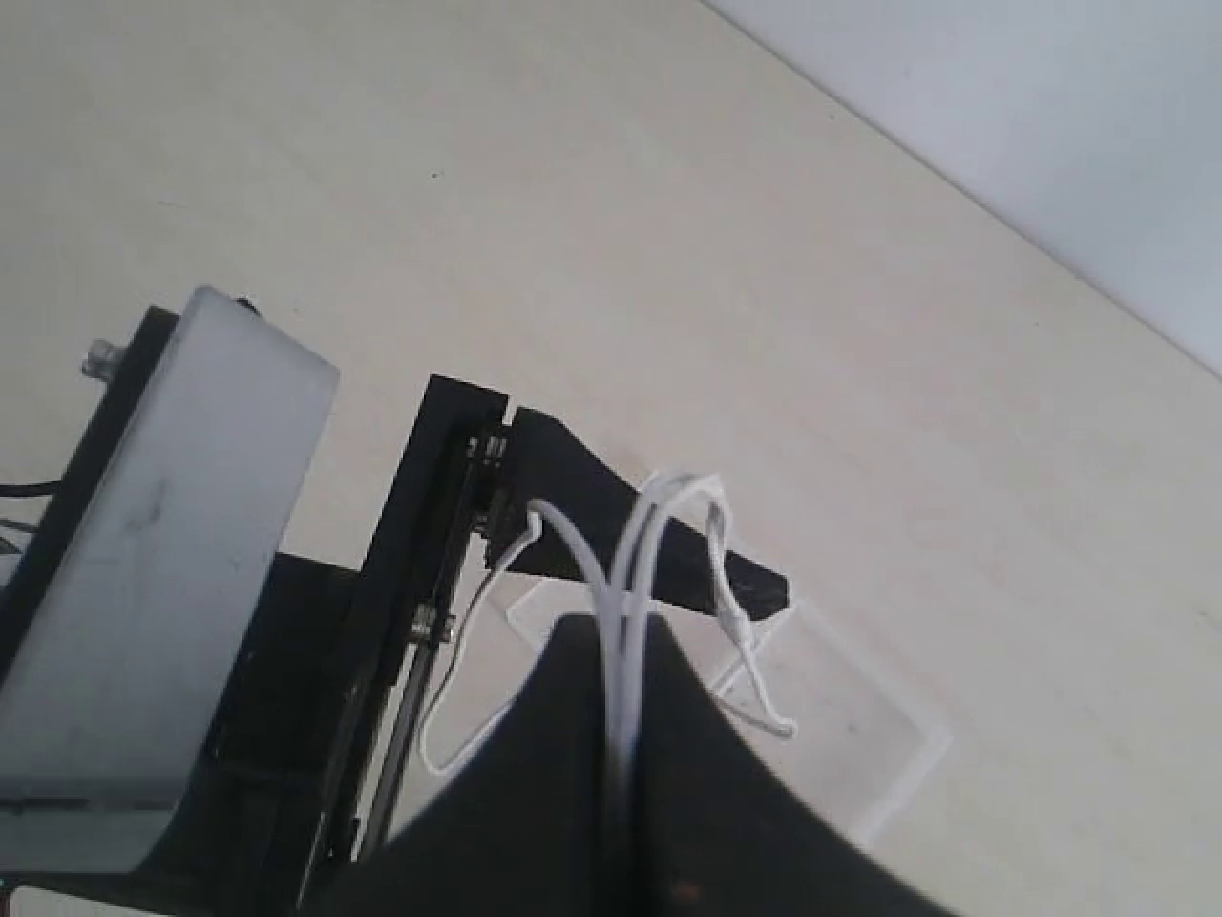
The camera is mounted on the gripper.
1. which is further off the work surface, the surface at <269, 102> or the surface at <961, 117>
The surface at <961, 117>.
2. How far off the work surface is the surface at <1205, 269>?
Approximately 5.4 cm.
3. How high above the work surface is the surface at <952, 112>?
Approximately 4.1 cm.
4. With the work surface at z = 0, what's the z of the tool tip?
Approximately 32.6 cm.
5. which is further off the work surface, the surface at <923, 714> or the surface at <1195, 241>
The surface at <1195, 241>.
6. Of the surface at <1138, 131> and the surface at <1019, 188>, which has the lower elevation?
The surface at <1019, 188>.
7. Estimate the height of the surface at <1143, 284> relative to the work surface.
Approximately 1.9 cm.
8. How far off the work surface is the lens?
Approximately 44.7 cm.
